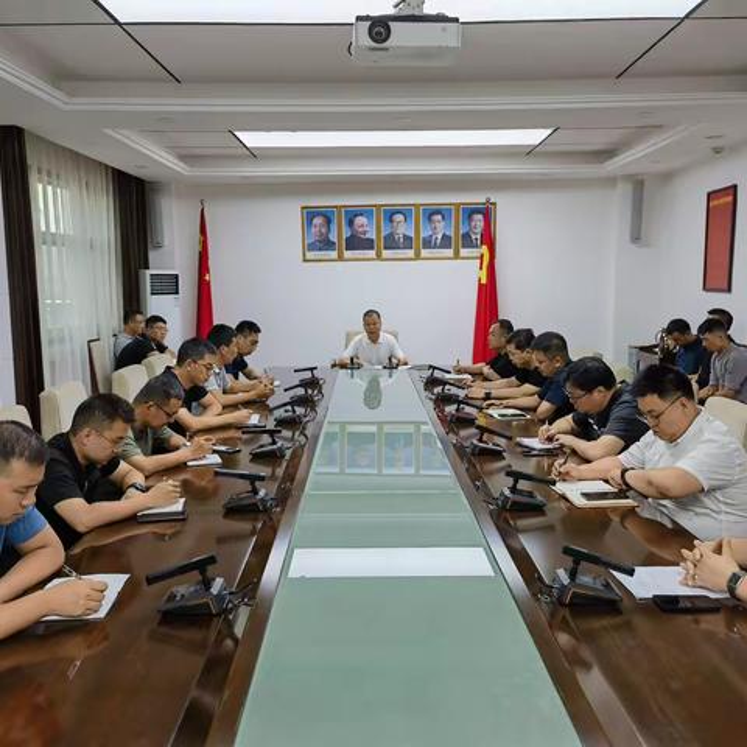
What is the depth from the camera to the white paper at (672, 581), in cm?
157.7
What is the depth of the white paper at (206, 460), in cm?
272.7
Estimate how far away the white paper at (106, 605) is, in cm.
157.5
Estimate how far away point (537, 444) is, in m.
2.930
